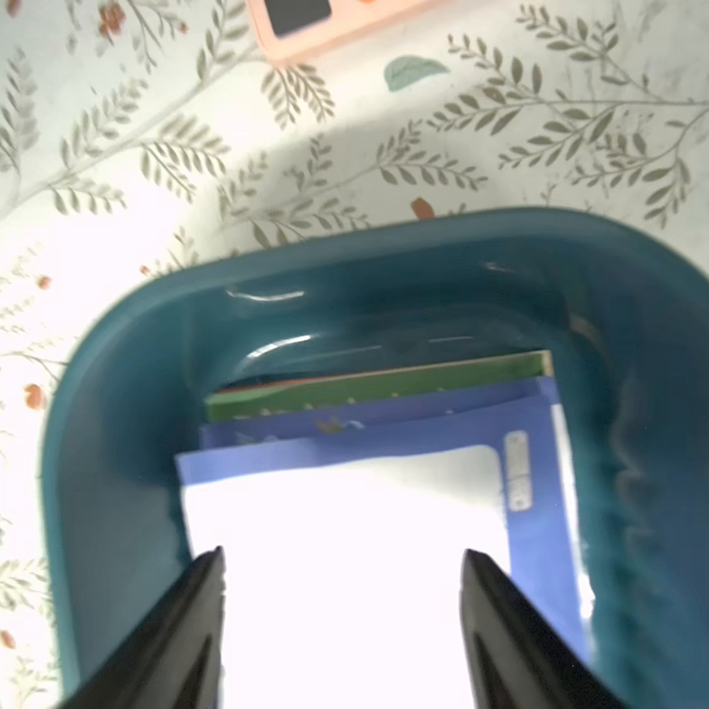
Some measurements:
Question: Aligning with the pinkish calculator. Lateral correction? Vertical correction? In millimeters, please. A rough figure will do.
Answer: left 18 millimetres; up 119 millimetres

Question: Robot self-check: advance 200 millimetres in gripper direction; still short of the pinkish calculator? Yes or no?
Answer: no

